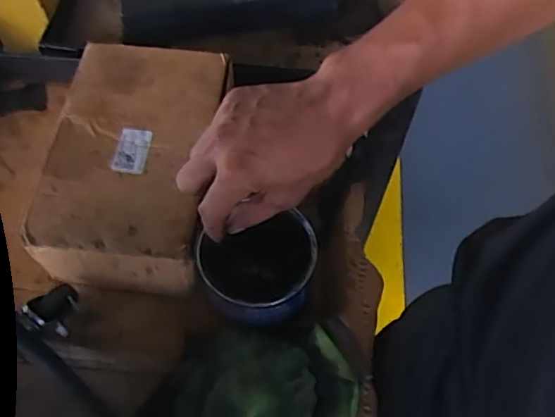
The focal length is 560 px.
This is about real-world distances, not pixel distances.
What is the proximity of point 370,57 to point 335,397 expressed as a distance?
267 mm

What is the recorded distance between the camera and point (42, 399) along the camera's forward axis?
1.674ft

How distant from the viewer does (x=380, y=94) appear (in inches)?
15.56

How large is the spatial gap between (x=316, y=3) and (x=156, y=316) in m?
0.441

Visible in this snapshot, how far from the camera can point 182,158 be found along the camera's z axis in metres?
0.553

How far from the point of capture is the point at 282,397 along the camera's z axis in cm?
46.7

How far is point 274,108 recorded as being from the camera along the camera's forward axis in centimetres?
40.2

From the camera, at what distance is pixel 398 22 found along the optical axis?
38.3 centimetres

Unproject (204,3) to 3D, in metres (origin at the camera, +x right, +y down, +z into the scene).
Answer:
(-0.090, -0.253, 0.697)

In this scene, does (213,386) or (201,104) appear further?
(201,104)

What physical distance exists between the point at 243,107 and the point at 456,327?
215mm

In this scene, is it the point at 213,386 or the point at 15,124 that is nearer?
the point at 213,386

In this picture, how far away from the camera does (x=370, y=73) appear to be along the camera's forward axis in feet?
1.270

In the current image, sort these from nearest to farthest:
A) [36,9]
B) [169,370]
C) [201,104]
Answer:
1. [169,370]
2. [201,104]
3. [36,9]

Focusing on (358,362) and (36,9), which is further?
(36,9)

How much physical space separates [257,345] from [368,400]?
10.6 cm

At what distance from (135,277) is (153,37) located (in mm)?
328

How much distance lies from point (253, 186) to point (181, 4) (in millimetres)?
398

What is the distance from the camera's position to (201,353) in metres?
0.517

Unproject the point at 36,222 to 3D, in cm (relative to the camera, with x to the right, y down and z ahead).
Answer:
(-22.5, 1.3, 52.7)

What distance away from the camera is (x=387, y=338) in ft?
1.733

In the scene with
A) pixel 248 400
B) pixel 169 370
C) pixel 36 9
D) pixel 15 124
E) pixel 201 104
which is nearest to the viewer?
pixel 248 400

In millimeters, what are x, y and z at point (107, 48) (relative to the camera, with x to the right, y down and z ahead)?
(-181, -171, 600)
